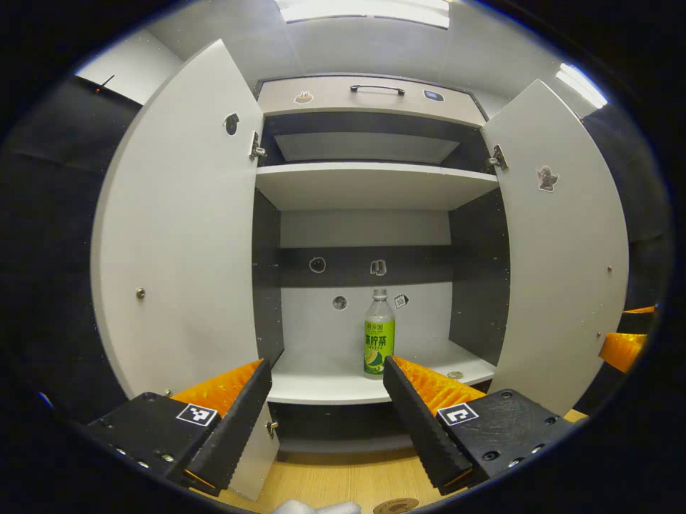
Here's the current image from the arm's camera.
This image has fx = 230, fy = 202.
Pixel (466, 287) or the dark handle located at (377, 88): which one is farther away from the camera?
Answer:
pixel (466, 287)
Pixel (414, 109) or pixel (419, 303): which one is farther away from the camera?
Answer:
pixel (419, 303)
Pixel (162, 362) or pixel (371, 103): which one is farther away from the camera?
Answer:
pixel (371, 103)
